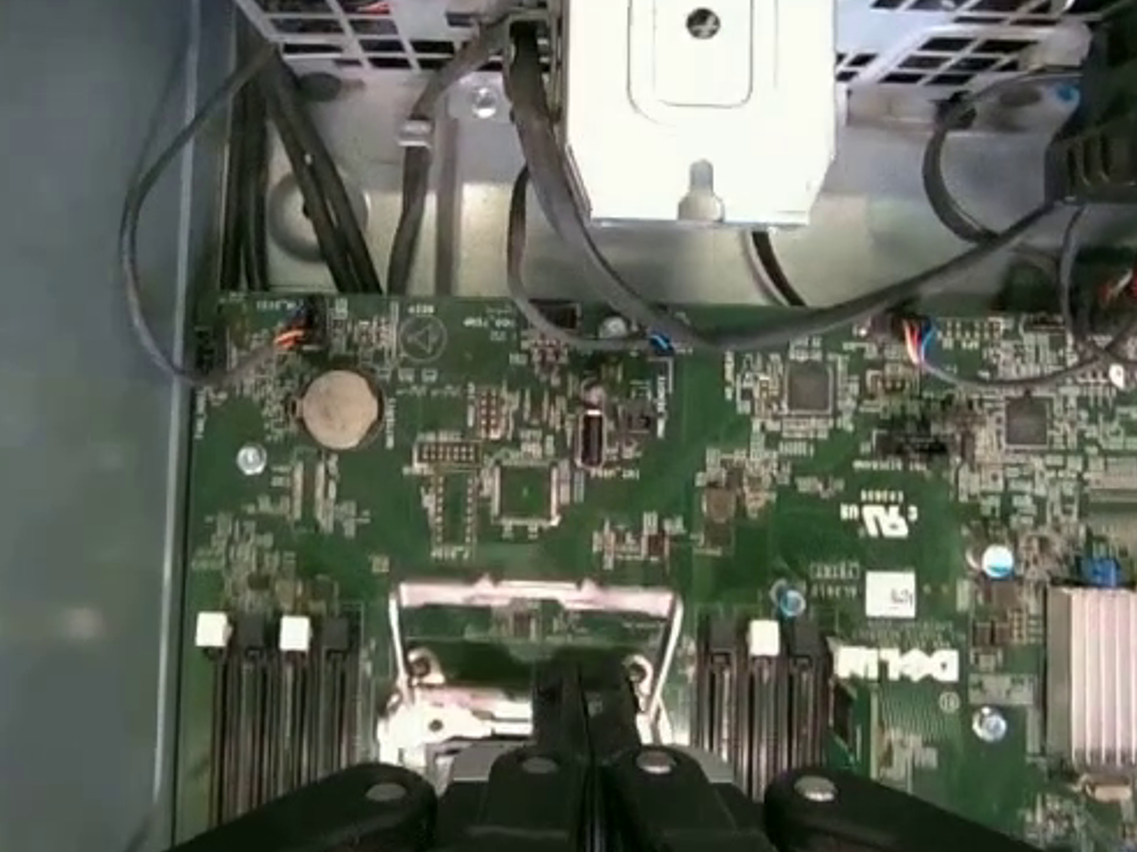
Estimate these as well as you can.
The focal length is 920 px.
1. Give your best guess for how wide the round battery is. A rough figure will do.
about 2 centimetres
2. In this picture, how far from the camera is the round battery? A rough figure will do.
about 24 centimetres
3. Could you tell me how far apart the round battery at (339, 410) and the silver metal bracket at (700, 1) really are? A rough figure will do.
about 13 centimetres
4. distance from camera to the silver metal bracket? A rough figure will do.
about 16 centimetres
